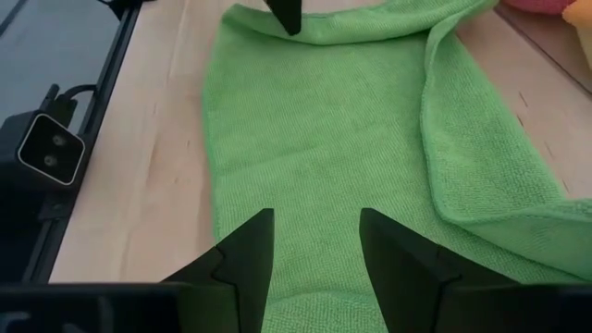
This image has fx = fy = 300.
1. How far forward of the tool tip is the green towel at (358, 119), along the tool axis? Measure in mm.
146 millimeters
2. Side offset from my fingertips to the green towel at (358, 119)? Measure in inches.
right 1.6 inches
